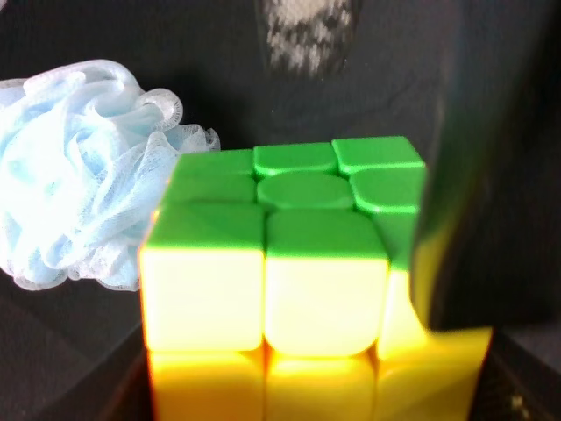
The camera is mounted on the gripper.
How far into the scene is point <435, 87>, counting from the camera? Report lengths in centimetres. The depth is 34.2 centimetres.
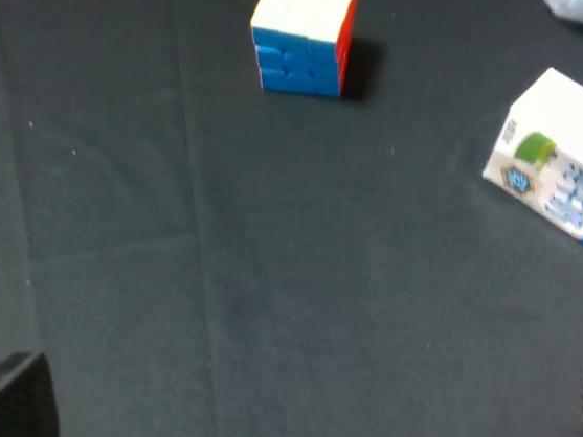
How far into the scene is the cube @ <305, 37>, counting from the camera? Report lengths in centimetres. The depth is 39.8 centimetres.
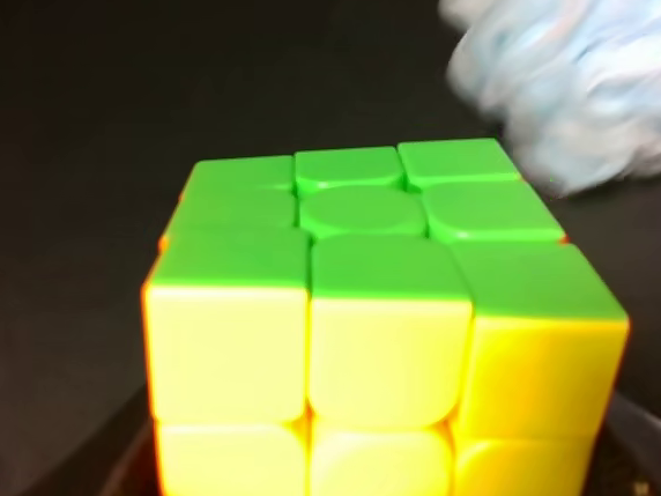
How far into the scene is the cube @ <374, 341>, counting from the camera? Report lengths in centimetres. The depth is 7.6 centimetres.
